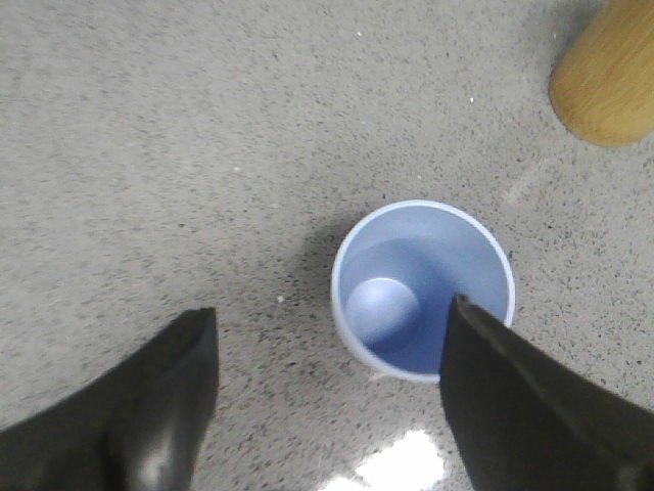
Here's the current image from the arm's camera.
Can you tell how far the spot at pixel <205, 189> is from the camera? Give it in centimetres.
32.8 centimetres

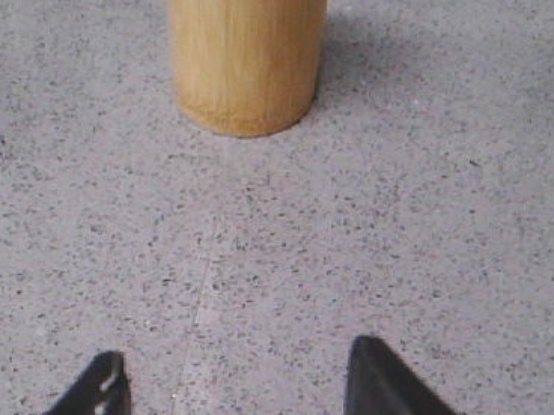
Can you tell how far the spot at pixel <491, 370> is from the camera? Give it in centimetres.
30.8 centimetres

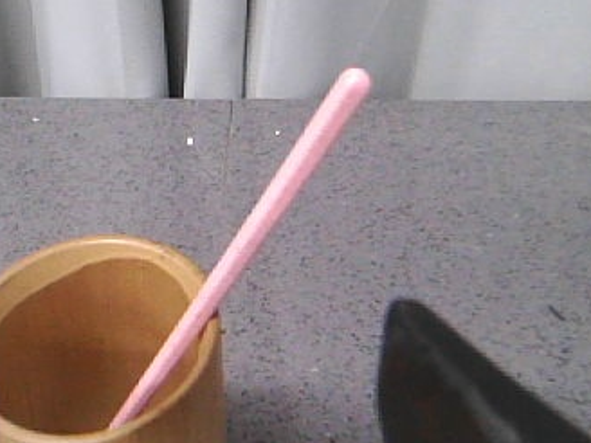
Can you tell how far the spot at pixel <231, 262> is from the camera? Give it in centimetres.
25.8 centimetres

